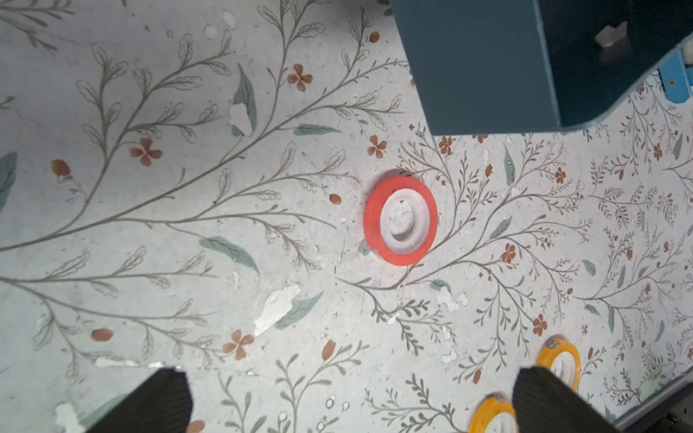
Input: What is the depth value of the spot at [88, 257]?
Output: 170 millimeters
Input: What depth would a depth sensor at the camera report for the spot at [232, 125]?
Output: 190 millimeters
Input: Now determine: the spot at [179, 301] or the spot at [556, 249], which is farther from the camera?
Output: the spot at [556, 249]
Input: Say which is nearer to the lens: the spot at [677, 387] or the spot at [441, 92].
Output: the spot at [441, 92]
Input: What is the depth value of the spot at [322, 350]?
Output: 226 millimeters
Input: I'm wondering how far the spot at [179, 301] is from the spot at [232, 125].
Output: 87 millimeters
